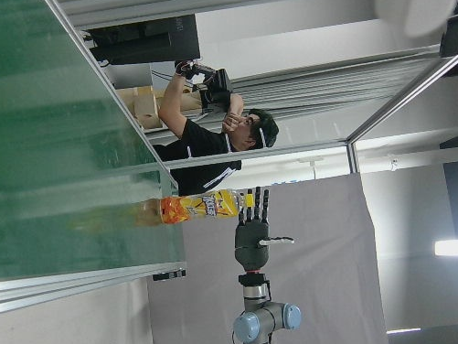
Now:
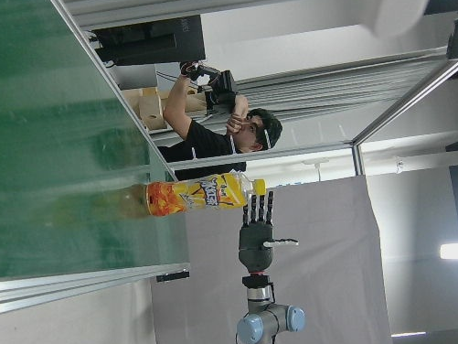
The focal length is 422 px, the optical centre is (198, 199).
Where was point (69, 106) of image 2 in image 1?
[64, 106]
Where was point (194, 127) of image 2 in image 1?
[189, 126]
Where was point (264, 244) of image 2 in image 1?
[260, 242]
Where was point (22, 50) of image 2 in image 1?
[17, 51]
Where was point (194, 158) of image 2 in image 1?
[189, 157]
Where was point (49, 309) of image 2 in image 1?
[46, 309]
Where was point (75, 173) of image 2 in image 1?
[71, 173]
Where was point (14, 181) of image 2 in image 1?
[10, 182]
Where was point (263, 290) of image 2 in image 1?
[260, 288]
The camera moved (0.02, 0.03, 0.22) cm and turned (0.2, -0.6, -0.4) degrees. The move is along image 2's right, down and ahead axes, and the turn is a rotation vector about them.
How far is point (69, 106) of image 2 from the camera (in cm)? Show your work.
Match in image 1: (64, 106)
Lens distortion: small
With the camera's turn undone = (64, 106) rotated by (-0.2, 0.6, 0.4) degrees = (70, 107)
Shift in x = 70 - 69 = 1 px, too small to triangulate
Estimated depth ≈ 39.7 cm
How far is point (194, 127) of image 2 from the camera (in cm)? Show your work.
Match in image 1: (189, 126)
Lens distortion: small
With the camera's turn undone = (189, 126) rotated by (-0.2, 0.6, 0.4) degrees = (194, 127)
Shift in x = 194 - 194 = 0 px, too small to triangulate
Estimated depth ≈ 193.4 cm
